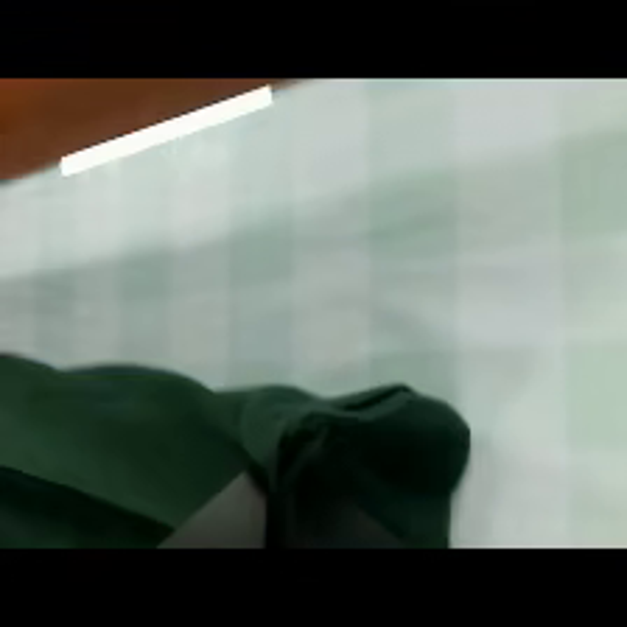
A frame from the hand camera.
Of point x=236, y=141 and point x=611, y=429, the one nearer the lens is point x=611, y=429.
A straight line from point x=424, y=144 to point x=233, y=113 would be 11.1 centimetres long.
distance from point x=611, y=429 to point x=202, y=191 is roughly 22.7 centimetres
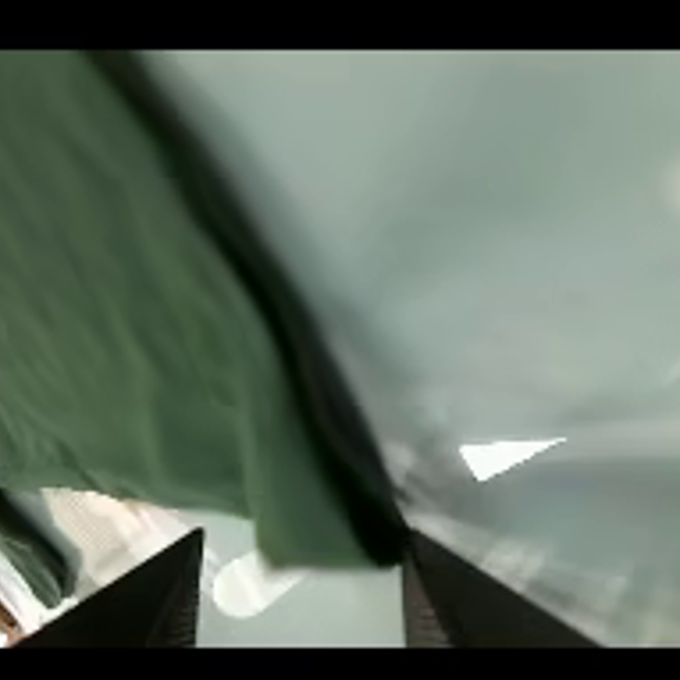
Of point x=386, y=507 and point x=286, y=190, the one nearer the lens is point x=286, y=190.
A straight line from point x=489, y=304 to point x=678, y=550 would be 5.1 centimetres long.
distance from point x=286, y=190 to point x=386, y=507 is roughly 7.9 centimetres
